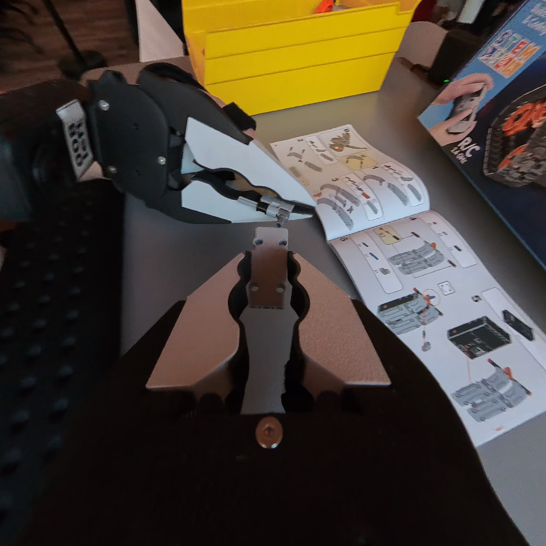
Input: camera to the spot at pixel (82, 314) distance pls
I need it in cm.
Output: Approximately 18.3 cm.
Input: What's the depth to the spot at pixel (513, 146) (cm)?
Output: Approximately 20.8 cm.
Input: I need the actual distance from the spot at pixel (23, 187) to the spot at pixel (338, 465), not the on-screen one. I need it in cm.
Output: Somewhere around 15.0 cm.
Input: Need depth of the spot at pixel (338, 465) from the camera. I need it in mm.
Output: The spot at pixel (338, 465) sits about 45 mm away.
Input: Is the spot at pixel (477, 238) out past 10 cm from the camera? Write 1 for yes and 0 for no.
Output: 1
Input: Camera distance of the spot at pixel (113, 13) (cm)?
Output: It's about 267.7 cm away.
